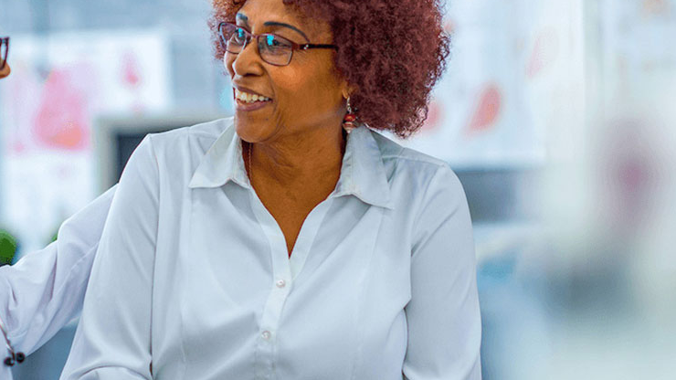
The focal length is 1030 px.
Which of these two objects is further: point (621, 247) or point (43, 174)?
point (43, 174)

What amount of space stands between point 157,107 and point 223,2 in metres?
3.76

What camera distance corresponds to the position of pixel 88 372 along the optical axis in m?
1.54

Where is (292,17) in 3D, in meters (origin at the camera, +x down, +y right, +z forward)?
(-0.28, -0.07, 1.67)

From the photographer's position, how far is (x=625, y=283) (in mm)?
4379

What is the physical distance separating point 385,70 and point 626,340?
2875 millimetres

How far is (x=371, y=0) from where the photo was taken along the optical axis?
1.69 metres

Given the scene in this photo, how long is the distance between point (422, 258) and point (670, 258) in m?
2.92

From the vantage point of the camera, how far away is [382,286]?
161cm

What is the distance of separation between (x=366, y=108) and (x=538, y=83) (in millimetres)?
3322

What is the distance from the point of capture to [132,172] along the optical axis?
165 cm

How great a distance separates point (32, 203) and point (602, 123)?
9.76 ft

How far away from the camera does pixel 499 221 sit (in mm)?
4898

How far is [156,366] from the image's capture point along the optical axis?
1.58 metres

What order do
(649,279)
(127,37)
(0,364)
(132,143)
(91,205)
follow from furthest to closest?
(127,37) > (649,279) > (132,143) > (91,205) > (0,364)

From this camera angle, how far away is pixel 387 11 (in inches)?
67.5

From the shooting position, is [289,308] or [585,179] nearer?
[289,308]

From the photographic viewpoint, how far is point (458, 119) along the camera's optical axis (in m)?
5.02

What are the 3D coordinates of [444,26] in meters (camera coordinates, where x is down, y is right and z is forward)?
(-0.30, 0.20, 1.94)

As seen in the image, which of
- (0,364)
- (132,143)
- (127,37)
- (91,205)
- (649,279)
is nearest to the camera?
(0,364)

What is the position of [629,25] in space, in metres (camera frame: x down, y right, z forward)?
(-0.74, 1.31, 4.73)

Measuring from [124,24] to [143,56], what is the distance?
0.21m

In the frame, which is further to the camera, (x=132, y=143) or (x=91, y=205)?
(x=132, y=143)
